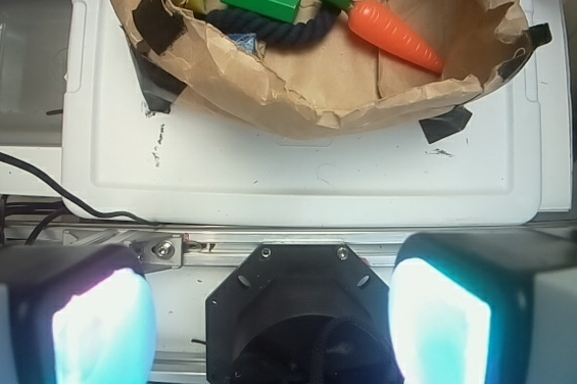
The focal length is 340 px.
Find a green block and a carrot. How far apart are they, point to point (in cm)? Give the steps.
Green block: at (276, 3), depth ≈ 25.5 cm
Carrot: at (373, 21), depth ≈ 25.6 cm
Gap across the image ≈ 7.6 cm
Depth gap = 25.6 − 25.5 = 0.1 cm
Distance = √(gap across the image² + depth gap²) = √(7.6² + 0.1²) = 7.6 cm
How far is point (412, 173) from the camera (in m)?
0.28
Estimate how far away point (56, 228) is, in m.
0.29
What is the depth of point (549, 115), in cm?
27.9
